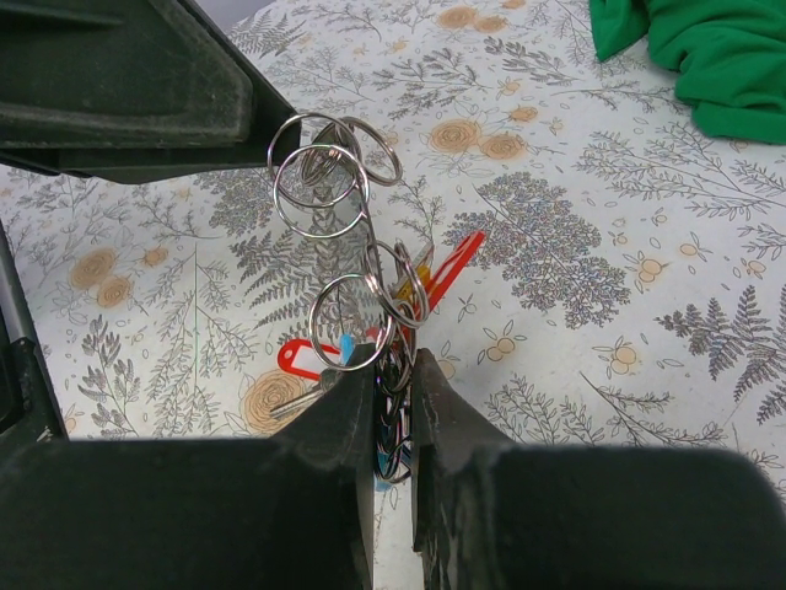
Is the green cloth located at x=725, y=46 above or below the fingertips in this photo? In the photo, the green cloth located at x=725, y=46 is above the fingertips.
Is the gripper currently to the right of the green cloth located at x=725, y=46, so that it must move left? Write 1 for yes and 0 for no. 0
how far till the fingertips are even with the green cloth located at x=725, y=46 Around 9.1 inches to go.
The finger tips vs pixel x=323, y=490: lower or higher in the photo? In the photo, the finger tips appear higher than pixel x=323, y=490.
